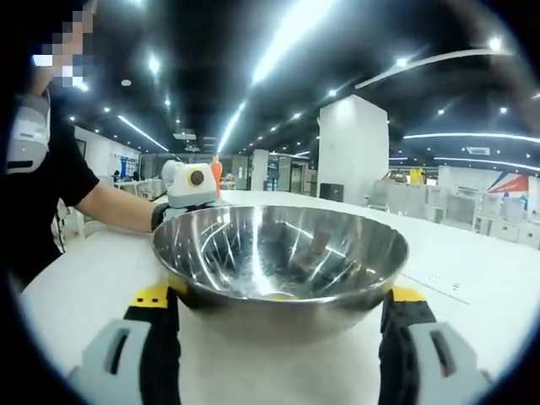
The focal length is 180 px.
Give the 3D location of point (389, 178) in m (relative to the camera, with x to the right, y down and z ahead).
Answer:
(1.524, -0.350, 2.078)

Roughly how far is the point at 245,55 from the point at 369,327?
329.6cm

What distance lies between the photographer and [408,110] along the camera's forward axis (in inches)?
110.03

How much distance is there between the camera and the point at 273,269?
19.8 centimetres

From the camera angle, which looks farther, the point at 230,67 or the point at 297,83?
the point at 297,83

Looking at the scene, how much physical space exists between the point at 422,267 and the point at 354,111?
3.197 metres

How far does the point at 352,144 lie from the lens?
2764 millimetres

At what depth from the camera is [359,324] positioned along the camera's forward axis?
0.135 m

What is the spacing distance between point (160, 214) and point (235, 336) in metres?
0.328

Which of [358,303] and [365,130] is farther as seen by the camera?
[365,130]

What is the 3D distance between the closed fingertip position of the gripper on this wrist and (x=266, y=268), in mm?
76

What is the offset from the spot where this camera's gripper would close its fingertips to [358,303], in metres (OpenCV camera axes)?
(0.023, -0.013, -0.067)

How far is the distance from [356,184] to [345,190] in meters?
0.233

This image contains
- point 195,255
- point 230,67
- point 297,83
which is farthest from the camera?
point 297,83

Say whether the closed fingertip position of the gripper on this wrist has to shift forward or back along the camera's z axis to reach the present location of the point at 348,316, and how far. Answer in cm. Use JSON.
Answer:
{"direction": "back", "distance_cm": 6.5}

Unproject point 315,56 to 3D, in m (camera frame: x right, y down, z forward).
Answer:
(0.599, -2.322, 2.045)

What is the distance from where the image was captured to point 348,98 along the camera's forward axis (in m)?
2.742

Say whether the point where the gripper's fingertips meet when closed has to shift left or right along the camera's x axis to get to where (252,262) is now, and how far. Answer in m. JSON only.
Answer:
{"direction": "left", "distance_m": 0.041}

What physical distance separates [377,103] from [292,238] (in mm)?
4113

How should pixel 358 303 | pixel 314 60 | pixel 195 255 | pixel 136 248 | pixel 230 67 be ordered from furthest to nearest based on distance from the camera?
pixel 230 67
pixel 314 60
pixel 136 248
pixel 195 255
pixel 358 303

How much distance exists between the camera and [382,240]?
145 millimetres

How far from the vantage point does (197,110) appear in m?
4.098

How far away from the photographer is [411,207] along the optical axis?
1.617 m

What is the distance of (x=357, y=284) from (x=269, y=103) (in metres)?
4.433

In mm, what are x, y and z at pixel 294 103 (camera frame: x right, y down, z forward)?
(379, -2373, 3706)

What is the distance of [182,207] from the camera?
0.256m

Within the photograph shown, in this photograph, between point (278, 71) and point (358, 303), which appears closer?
point (358, 303)
